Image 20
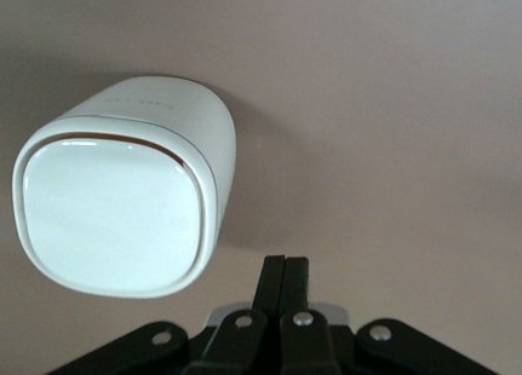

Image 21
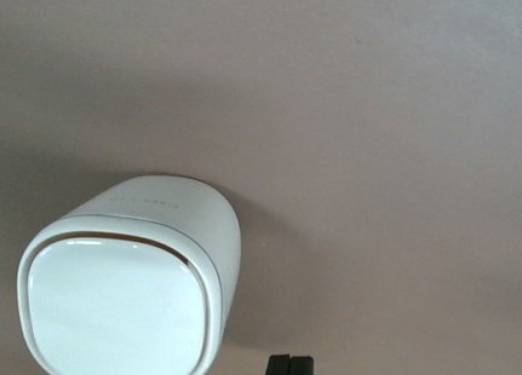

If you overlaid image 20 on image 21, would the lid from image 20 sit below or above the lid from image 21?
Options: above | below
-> above
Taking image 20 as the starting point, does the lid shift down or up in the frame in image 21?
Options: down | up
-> down
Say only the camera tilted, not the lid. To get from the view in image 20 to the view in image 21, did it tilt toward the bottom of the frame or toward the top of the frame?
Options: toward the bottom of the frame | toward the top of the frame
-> toward the top of the frame
